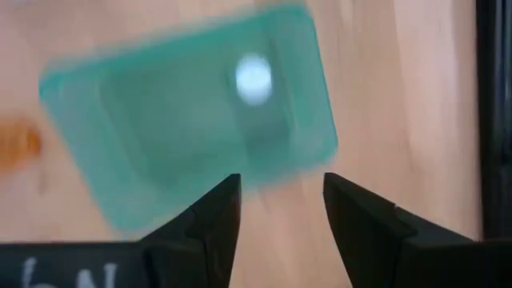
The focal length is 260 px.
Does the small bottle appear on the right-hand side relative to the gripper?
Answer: No
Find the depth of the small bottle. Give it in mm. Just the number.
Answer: 203
